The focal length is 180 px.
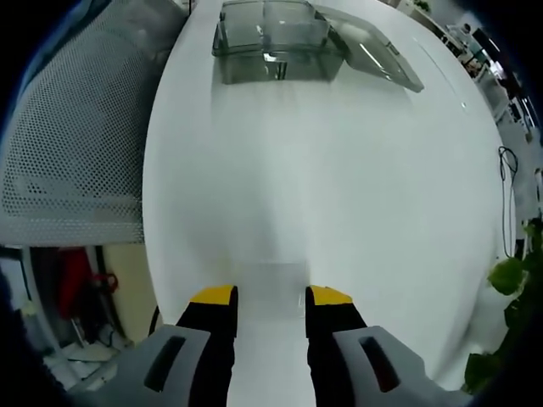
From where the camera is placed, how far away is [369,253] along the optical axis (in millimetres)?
127

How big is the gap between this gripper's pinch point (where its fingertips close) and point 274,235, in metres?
0.042

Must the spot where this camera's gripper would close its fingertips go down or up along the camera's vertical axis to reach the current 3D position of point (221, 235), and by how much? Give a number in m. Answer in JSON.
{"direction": "up", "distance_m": 0.042}

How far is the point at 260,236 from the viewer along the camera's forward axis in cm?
12.6

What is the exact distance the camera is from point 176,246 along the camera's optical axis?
0.123 metres

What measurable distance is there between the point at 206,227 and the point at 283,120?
0.346 feet

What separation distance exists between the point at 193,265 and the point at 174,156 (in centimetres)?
9.1

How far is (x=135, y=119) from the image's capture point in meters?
0.155

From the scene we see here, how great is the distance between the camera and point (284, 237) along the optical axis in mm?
127

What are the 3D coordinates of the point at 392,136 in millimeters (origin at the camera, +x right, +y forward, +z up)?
(121, 141, 72)

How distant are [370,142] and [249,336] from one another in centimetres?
19.6

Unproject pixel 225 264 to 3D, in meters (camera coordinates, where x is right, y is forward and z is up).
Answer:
(-0.034, 0.123, -0.041)

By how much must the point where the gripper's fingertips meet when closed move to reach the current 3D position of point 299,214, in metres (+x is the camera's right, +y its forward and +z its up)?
(0.016, 0.004, 0.057)

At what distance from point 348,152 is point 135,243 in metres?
0.204

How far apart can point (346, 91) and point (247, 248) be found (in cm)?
17.7

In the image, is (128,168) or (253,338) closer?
(253,338)

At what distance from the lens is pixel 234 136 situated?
5.30 inches

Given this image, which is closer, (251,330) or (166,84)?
(251,330)

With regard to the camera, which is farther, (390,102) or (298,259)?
(390,102)

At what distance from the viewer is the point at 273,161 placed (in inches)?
5.23

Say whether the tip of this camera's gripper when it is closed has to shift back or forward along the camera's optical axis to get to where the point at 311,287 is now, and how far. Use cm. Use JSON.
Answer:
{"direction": "back", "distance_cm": 1.9}

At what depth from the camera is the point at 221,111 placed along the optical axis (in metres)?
0.137

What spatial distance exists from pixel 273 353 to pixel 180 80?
0.929 ft

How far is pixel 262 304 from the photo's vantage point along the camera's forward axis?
12.1 cm

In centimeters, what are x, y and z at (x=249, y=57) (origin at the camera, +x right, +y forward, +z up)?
(-1.8, 10.3, 11.8)
